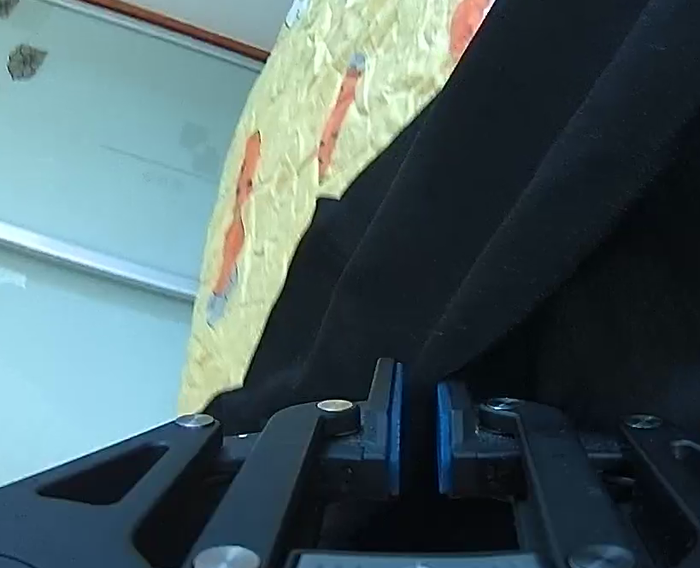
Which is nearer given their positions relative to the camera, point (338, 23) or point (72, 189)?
point (338, 23)

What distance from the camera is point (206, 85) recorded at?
1.588 meters

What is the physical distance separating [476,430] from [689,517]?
4.1cm

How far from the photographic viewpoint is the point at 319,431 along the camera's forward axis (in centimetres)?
9.1

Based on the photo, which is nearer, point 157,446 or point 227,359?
point 157,446

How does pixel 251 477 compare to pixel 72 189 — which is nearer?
pixel 251 477

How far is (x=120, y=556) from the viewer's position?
5.7cm

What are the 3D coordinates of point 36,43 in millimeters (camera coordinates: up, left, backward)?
(584, 812, -1403)

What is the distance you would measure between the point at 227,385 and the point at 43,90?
113.7cm

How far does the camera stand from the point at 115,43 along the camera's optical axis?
1524 millimetres

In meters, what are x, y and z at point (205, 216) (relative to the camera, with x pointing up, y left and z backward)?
(0.141, 0.312, -1.350)

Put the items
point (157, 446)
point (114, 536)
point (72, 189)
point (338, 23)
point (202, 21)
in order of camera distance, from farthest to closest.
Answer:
1. point (202, 21)
2. point (72, 189)
3. point (338, 23)
4. point (157, 446)
5. point (114, 536)

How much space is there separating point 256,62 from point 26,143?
0.732 m

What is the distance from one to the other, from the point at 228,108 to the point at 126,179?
386 millimetres

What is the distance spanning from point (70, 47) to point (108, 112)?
0.254 metres

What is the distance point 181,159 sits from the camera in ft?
4.618

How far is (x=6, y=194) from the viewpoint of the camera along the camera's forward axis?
115.5 centimetres

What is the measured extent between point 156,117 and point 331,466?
4.905 feet

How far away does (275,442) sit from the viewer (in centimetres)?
8.6

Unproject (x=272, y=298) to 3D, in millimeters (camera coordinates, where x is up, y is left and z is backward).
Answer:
(-11, 59, -487)

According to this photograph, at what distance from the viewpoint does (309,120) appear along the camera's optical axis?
20.88 inches

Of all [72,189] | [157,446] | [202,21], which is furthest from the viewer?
[202,21]

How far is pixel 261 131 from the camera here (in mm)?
714
